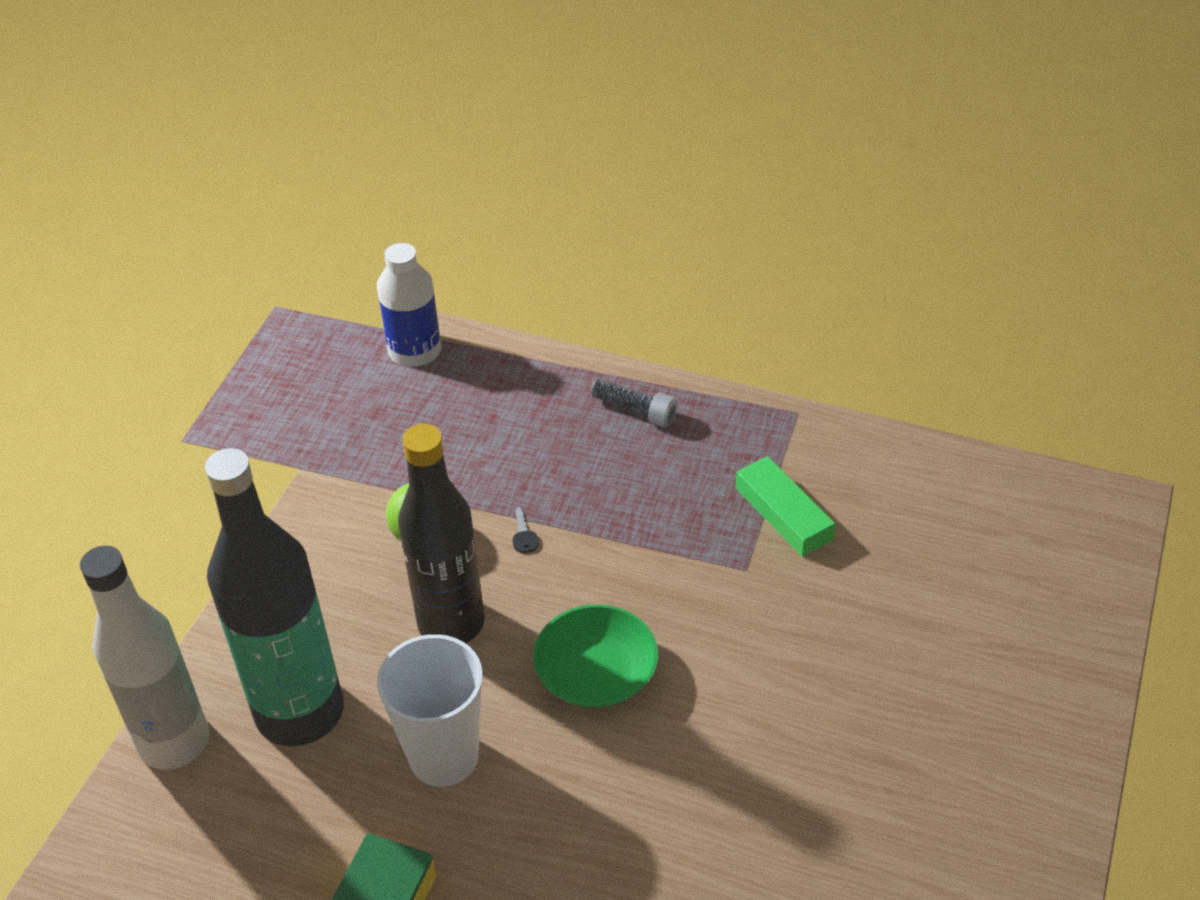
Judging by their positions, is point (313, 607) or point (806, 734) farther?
point (806, 734)

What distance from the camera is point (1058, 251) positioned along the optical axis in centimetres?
315.4

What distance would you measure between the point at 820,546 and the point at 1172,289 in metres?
1.935

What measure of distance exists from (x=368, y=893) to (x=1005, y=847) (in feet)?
1.601

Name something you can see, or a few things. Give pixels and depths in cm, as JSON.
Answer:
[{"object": "bolt", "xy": [638, 401], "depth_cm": 152.0}, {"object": "key", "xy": [524, 536], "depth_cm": 142.9}]

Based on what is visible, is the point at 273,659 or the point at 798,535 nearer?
the point at 273,659

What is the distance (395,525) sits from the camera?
1.399 meters

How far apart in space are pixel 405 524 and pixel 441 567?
49mm

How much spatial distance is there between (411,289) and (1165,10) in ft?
9.405

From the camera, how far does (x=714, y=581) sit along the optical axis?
4.566 feet

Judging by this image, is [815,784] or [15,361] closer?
[815,784]

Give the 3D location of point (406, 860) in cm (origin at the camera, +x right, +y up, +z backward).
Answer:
(-14.6, -30.9, -117.4)

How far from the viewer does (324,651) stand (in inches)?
48.76

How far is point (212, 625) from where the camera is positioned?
1.373 metres

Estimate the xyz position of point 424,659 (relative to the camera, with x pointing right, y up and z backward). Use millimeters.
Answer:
(-139, -166, -1233)

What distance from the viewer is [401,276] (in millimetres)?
1524

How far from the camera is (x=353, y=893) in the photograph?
1.157m

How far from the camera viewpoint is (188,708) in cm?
124.2
